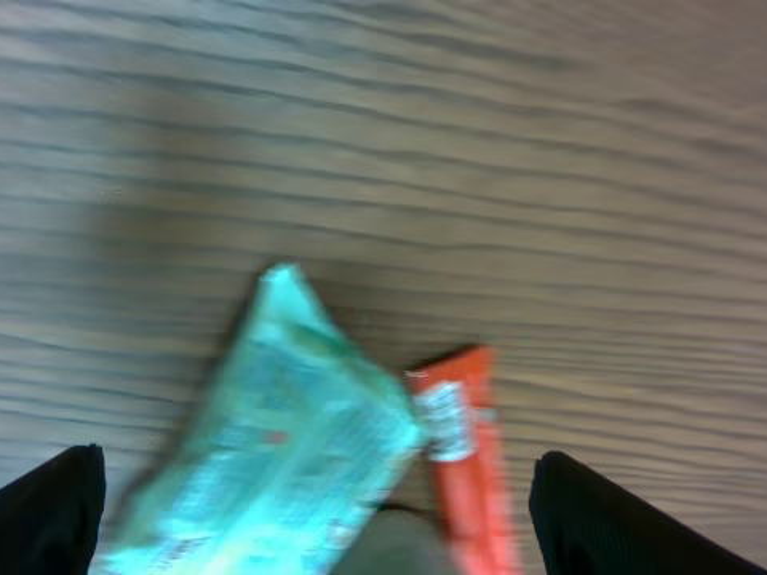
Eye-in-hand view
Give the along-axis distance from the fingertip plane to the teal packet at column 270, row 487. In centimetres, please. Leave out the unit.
5.8
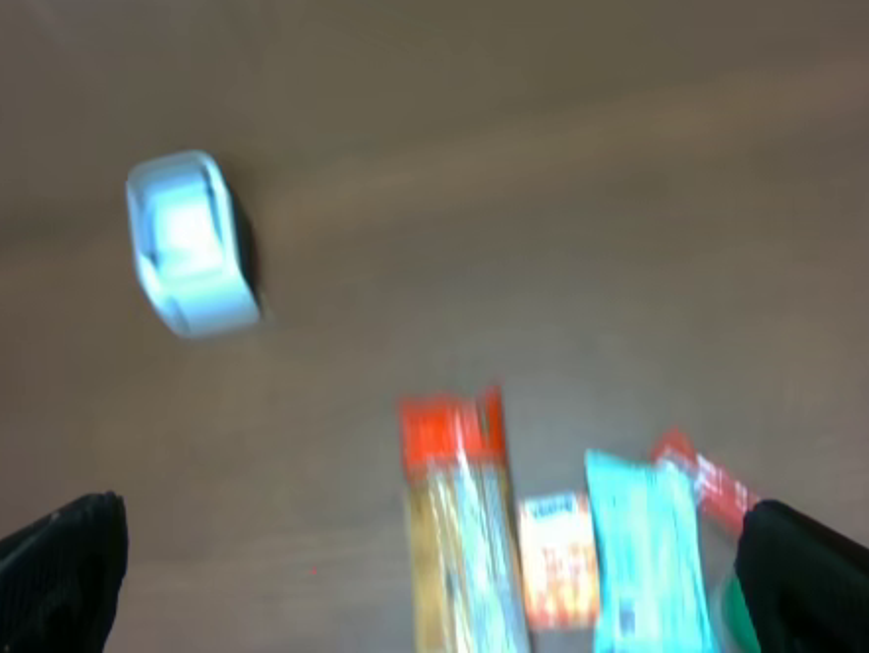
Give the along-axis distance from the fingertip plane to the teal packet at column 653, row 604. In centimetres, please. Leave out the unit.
22.3
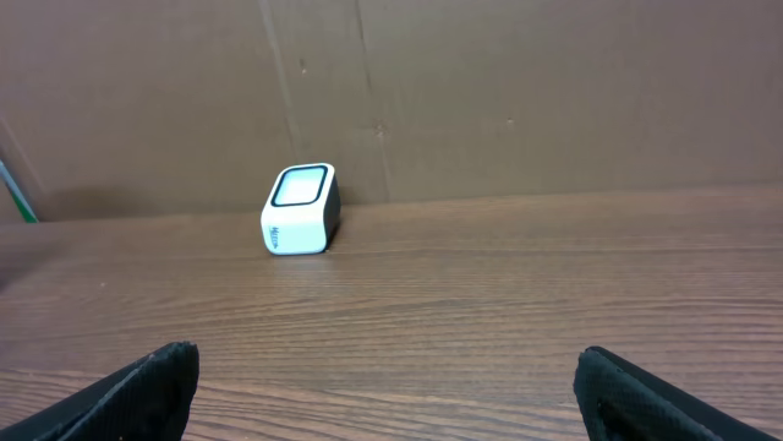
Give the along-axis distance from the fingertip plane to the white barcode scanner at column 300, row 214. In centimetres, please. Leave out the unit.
39.8
